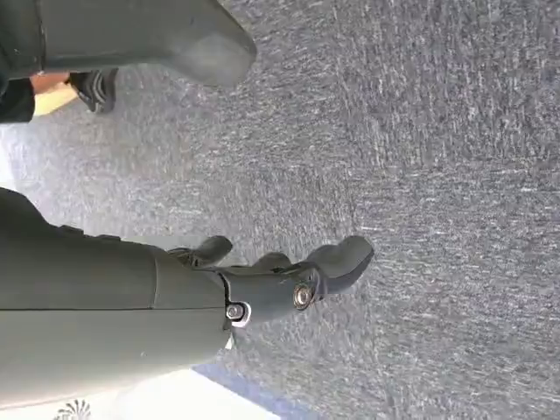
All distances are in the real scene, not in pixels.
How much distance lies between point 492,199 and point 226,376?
0.927m

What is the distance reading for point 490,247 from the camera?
0.513 meters

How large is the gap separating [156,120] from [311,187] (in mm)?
471

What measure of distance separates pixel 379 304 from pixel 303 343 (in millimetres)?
246

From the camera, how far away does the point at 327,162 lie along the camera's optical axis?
0.634 m

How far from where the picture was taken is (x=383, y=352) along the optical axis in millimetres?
690

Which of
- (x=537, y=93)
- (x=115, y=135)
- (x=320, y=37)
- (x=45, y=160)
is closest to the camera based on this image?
(x=537, y=93)

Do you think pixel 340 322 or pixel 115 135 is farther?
pixel 115 135

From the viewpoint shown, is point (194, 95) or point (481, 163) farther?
point (194, 95)

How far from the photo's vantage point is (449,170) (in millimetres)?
515

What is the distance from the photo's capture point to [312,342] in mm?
808

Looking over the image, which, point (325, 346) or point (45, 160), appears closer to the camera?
point (325, 346)

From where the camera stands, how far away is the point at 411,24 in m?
0.482

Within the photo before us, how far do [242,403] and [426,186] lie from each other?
0.837 m

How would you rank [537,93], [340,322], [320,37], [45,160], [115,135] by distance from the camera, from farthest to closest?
[45,160]
[115,135]
[340,322]
[320,37]
[537,93]

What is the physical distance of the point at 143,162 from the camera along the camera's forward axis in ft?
3.359

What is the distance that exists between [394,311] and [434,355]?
9.3cm

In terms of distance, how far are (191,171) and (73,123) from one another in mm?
629

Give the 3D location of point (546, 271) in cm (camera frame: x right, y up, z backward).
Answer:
(33.2, -7.7, -47.9)

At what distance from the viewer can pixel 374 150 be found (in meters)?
0.573

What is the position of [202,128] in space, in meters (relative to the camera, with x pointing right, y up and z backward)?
(-0.168, 0.177, -0.816)

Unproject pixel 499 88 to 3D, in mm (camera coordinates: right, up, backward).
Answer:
(255, 141, -447)

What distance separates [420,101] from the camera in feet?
1.666
